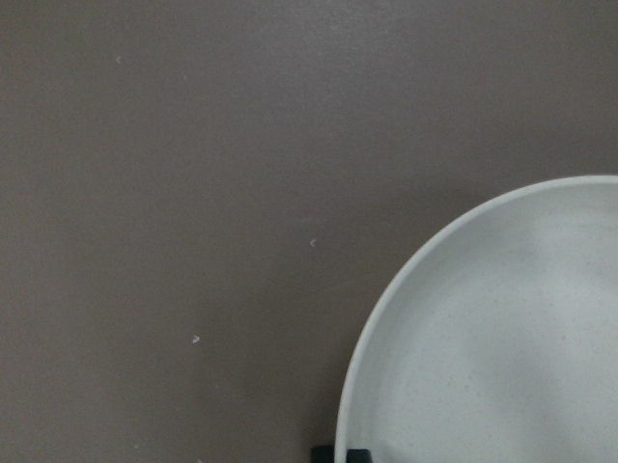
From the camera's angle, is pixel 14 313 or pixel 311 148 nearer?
pixel 14 313

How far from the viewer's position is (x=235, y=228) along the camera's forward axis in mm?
165

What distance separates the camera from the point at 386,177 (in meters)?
0.184

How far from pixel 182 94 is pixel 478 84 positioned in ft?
0.425

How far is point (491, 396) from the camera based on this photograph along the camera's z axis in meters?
0.173

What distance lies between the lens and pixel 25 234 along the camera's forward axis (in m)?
0.148

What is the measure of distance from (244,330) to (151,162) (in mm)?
69

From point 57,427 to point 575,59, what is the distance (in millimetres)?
268

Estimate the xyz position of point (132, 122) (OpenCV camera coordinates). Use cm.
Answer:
(-6.4, -4.0, 16.3)

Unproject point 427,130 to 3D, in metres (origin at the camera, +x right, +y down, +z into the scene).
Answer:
(0.050, -0.044, 0.192)

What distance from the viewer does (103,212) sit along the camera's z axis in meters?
0.155

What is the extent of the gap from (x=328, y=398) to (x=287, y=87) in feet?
0.397

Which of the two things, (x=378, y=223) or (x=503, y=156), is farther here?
(x=503, y=156)

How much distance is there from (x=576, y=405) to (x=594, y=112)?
13.7cm

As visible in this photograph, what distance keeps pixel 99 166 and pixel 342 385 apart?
11.7 cm

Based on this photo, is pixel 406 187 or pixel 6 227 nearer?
pixel 6 227

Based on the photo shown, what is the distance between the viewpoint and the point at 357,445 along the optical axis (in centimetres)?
16.1

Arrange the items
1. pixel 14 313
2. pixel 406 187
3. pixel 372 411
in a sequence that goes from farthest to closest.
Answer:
1. pixel 406 187
2. pixel 372 411
3. pixel 14 313

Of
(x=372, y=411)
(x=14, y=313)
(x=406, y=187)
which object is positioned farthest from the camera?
(x=406, y=187)

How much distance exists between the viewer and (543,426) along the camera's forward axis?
173mm

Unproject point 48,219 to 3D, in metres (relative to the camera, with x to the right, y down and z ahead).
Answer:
(-0.088, -0.005, 0.151)

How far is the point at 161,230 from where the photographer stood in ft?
0.522

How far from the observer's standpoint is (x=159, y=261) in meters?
0.157
